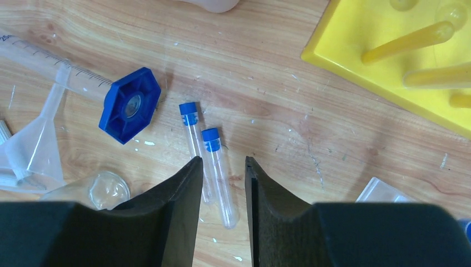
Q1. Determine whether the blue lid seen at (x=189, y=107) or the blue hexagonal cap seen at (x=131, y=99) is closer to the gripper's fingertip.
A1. blue lid

